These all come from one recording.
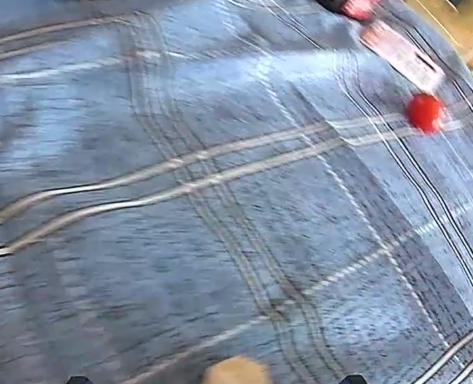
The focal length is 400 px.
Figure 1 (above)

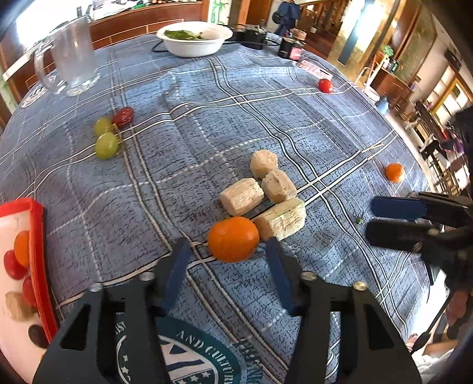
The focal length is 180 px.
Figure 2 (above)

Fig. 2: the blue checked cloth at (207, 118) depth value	0.195 m
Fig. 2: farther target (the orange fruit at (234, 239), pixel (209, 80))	Pixel (209, 80)
